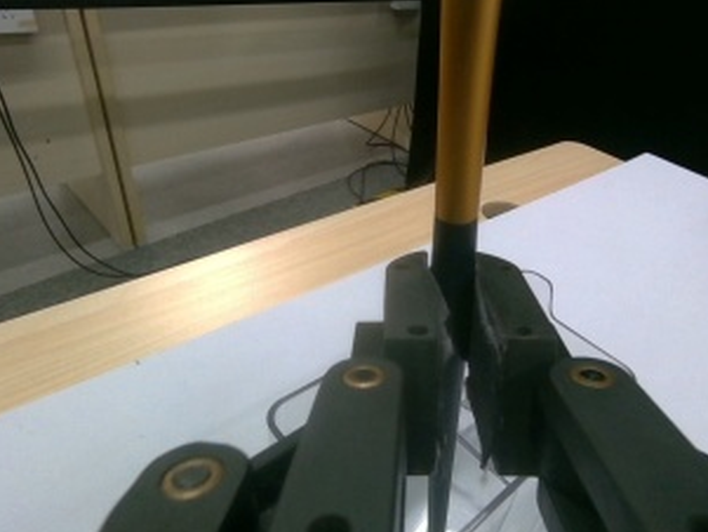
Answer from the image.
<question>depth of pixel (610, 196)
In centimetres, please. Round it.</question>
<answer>That's 50 cm.</answer>
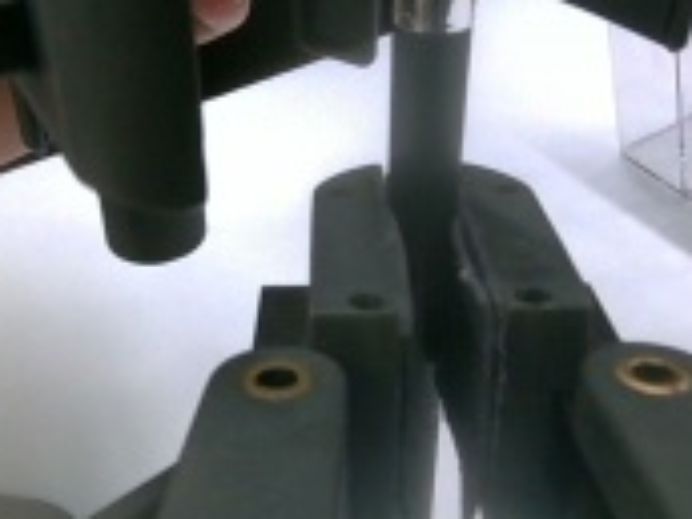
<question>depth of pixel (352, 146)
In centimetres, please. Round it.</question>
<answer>That's 41 cm.</answer>
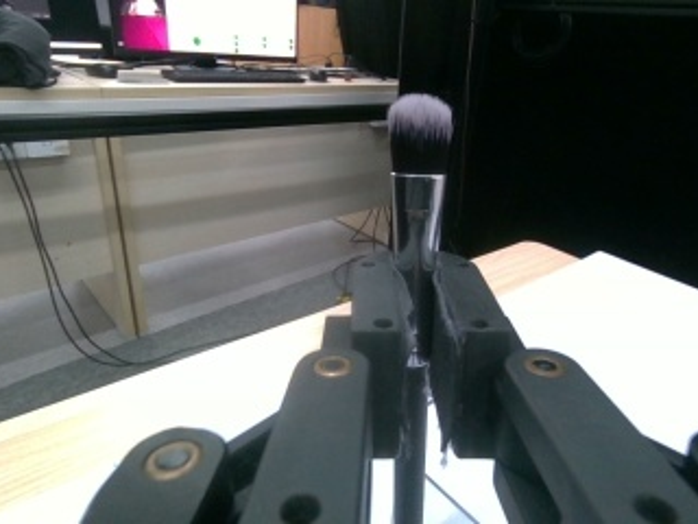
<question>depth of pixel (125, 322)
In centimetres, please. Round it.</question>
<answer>That's 145 cm.</answer>
